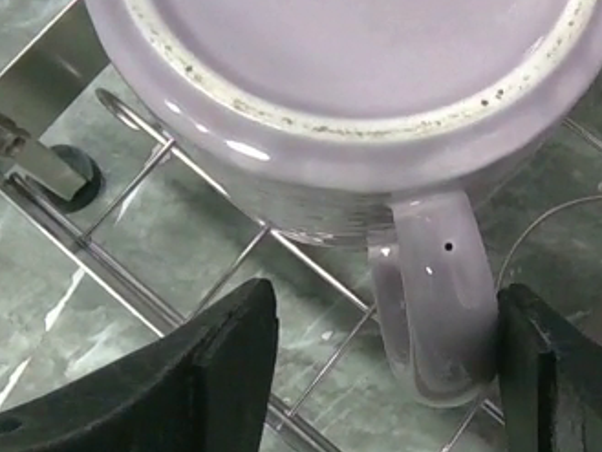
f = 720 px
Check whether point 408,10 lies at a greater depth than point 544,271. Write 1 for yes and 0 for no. 0
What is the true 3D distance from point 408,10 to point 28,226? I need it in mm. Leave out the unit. 185
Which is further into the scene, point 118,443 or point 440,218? point 440,218
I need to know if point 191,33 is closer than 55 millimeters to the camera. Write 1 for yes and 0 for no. 0
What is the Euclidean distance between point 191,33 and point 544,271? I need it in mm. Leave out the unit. 163
